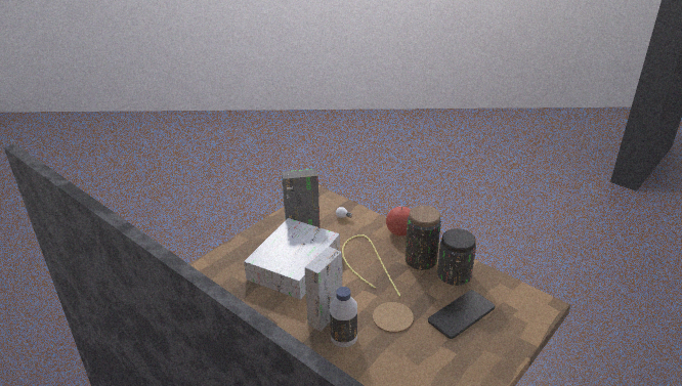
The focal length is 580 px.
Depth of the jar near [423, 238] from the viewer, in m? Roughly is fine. 1.4 m
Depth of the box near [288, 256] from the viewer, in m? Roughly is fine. 1.4 m
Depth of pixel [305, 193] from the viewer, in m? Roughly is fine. 1.5 m
